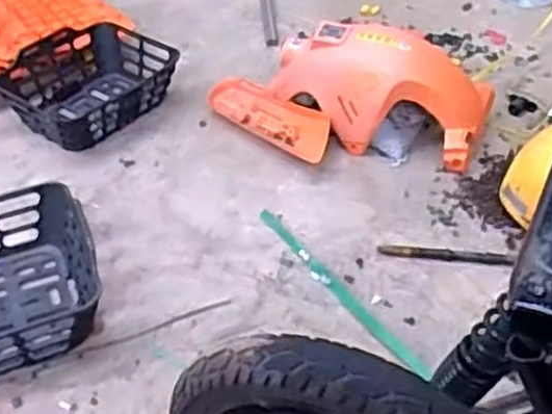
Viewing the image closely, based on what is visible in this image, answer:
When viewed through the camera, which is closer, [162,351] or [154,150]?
[162,351]

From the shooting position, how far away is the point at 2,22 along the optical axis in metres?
1.910

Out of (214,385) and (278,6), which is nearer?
(214,385)

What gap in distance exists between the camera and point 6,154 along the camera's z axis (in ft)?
5.499

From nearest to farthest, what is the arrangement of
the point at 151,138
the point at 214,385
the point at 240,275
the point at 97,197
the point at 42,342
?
the point at 214,385
the point at 42,342
the point at 240,275
the point at 97,197
the point at 151,138

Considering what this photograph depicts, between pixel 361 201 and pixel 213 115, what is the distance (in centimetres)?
44.0

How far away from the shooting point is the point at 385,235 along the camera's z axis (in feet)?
4.605

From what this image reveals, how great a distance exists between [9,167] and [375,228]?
780 mm

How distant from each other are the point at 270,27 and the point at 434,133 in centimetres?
60.5

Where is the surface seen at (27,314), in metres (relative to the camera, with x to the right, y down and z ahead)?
(-0.407, 0.176, 1.281)

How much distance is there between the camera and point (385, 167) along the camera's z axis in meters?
1.565

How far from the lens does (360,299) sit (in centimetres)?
128.2

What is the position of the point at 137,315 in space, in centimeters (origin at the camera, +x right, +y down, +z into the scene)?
(-22.7, 17.9, 128.5)

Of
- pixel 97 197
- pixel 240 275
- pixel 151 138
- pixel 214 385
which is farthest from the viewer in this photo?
pixel 151 138

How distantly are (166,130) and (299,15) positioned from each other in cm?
59.4

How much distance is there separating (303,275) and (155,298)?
25.3 centimetres

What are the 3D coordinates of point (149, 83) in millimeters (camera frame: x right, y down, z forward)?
(-277, -269, 1706)

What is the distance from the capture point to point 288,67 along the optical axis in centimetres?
165.9

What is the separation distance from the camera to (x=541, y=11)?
2035 mm

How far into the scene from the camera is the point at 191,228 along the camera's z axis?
4.765 feet

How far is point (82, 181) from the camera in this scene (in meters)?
1.565

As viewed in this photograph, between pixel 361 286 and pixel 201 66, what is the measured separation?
850mm

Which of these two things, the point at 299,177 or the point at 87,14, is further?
the point at 87,14
